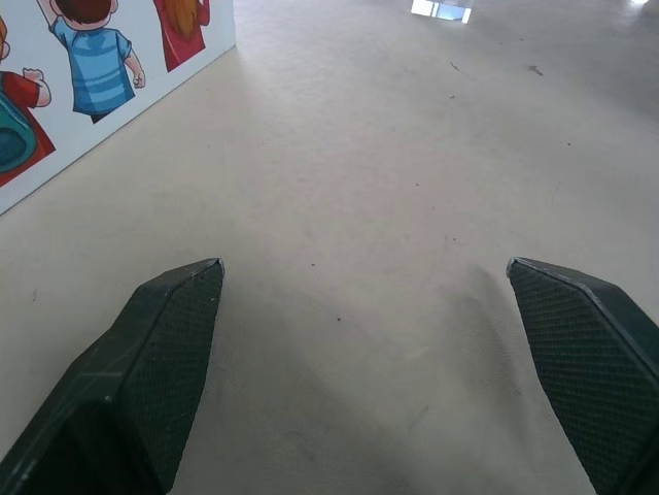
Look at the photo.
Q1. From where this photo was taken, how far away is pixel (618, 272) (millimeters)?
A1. 113 millimetres

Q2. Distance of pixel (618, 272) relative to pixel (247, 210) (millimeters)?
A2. 106 millimetres

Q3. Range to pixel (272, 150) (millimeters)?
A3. 136 millimetres

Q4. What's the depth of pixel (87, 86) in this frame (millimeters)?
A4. 119 millimetres

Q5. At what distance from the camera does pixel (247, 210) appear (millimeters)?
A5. 119 millimetres

